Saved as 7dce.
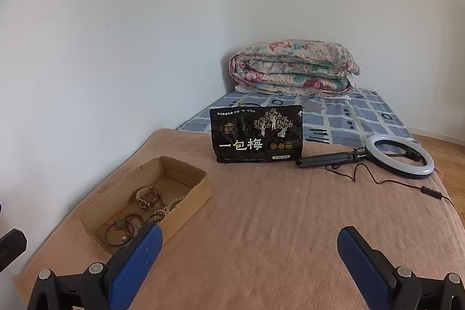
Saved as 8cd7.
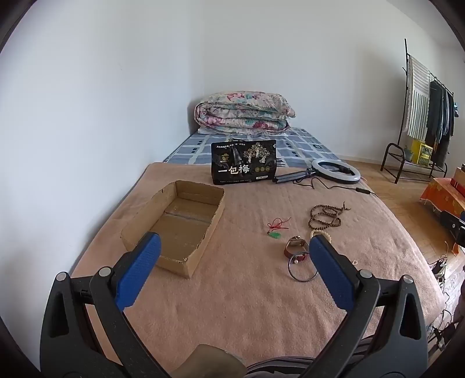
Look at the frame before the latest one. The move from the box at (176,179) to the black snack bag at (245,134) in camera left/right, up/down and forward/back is 17.0 centimeters right, 11.4 centimeters up and 3.8 centimeters forward.
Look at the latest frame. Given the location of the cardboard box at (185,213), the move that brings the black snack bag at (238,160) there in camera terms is 15.0 centimeters left, 16.0 centimeters down and 14.0 centimeters back.
